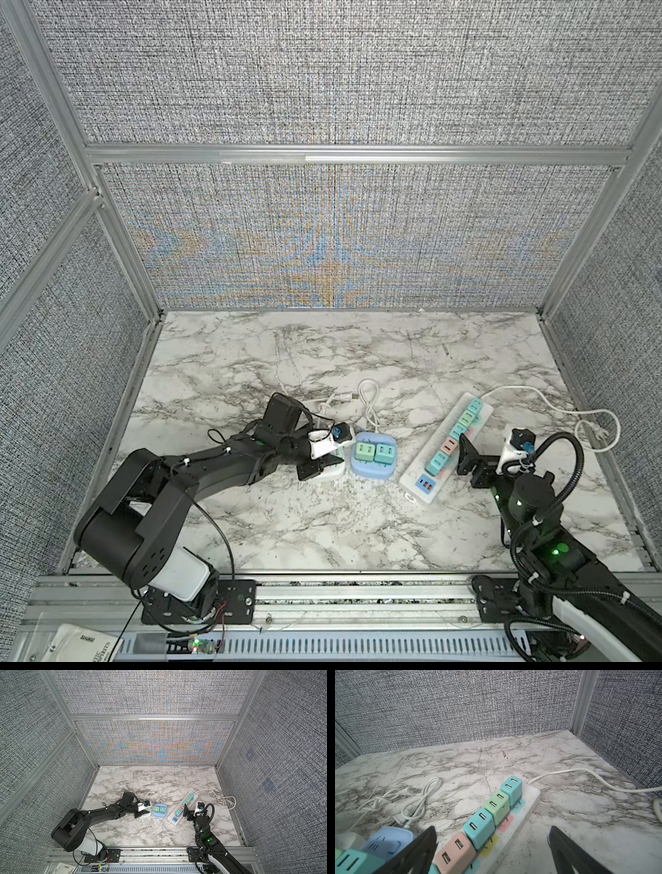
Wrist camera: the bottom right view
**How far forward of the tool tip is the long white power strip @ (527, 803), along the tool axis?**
Approx. 0.113 metres.

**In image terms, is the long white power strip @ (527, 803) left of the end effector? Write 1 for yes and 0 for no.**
0

